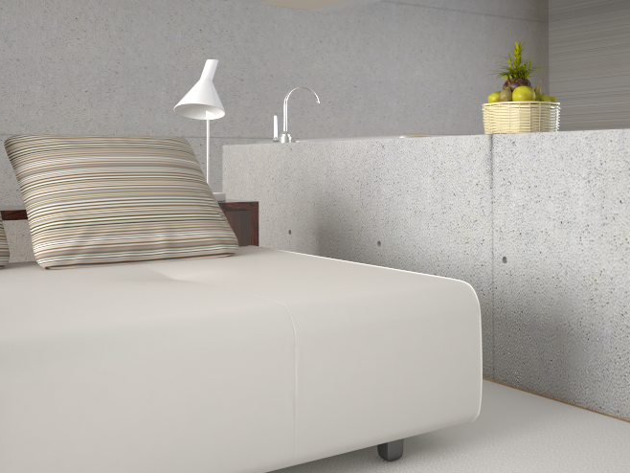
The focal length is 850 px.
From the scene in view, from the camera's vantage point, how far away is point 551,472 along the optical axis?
2.50 m

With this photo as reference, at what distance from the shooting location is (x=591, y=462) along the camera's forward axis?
256 centimetres

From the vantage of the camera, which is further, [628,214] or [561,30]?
[561,30]

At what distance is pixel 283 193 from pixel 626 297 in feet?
7.84

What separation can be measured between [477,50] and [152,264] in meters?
5.41

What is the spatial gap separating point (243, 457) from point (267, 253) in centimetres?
144

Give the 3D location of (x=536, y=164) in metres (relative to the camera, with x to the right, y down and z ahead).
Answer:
(0.86, -0.28, 3.23)

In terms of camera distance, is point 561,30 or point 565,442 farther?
point 561,30

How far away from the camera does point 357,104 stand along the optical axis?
23.5 feet

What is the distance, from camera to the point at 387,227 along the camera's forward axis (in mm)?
4079

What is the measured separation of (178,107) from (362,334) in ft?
6.71

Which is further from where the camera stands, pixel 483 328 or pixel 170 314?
pixel 483 328

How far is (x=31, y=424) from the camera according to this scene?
6.40 feet

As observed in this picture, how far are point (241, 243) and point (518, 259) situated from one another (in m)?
1.38

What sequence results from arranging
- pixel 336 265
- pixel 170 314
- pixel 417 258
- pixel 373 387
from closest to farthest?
pixel 170 314
pixel 373 387
pixel 336 265
pixel 417 258

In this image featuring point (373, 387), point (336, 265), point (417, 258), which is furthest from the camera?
point (417, 258)

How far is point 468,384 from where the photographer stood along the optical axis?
2641 mm

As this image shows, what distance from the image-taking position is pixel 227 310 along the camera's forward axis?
7.41 feet

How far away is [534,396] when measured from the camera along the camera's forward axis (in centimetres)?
327

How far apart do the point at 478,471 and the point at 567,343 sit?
848mm

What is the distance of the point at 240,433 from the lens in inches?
87.8

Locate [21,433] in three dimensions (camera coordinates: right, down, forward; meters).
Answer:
(-0.64, 0.42, 1.94)

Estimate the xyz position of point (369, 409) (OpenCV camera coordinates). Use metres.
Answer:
(0.15, 0.48, 2.44)
